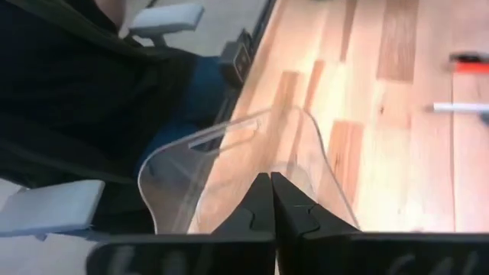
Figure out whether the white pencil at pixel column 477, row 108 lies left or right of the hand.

right

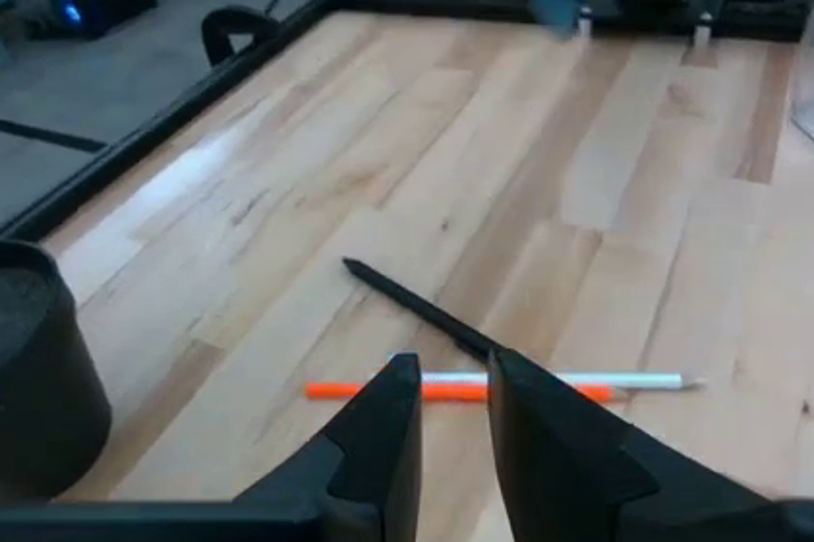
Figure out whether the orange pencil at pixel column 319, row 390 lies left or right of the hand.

left

